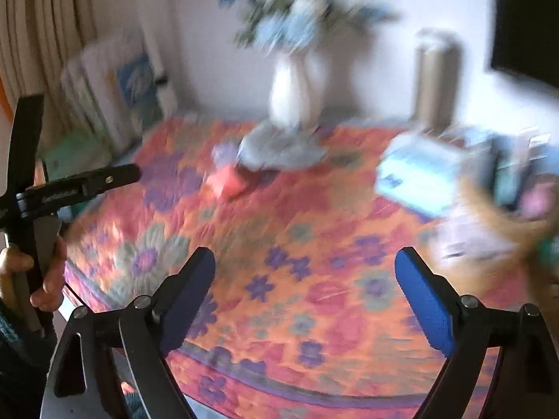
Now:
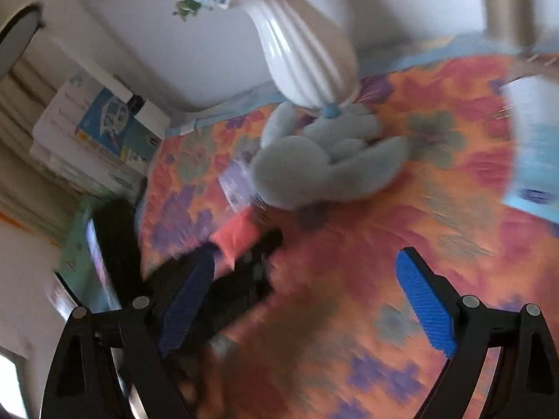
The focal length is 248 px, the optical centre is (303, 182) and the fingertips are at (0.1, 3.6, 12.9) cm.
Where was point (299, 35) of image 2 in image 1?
[297, 85]
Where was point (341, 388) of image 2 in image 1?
[258, 268]
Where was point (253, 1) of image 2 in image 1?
[283, 57]
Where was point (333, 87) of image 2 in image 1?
[301, 120]
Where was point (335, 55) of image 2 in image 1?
[310, 103]
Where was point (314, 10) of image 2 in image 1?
[311, 75]
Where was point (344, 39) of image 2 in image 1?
[319, 96]
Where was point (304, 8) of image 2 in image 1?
[307, 71]
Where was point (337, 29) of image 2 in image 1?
[319, 90]
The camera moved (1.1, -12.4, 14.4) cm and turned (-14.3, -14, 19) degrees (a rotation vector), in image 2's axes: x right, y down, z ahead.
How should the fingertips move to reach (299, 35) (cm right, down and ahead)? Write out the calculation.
Same point in image 1: (297, 85)
Lens distortion: too large to triangulate
Depth by eye ≈ 19.9 cm
Right of the camera ≈ -0.3 cm
Down from the camera ≈ -13.5 cm
From the fingertips = (right, down, depth) − fingertips = (-0.3, -13.5, 19.9) − (0.1, 3.6, 12.9) = (-0.4, -17.1, 7.0) cm
Between the fingers? no
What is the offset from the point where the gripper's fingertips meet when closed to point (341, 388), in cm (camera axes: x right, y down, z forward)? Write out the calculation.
Same point in image 1: (258, 268)
Lens distortion: too large to triangulate
Depth by eye ≈ 13.4 cm
Right of the camera ≈ 2.8 cm
Down from the camera ≈ 15.2 cm
From the fingertips = (right, down, depth) − fingertips = (2.8, 15.2, 13.4) − (0.1, 3.6, 12.9) = (2.7, 11.6, 0.5) cm
Between the fingers? no
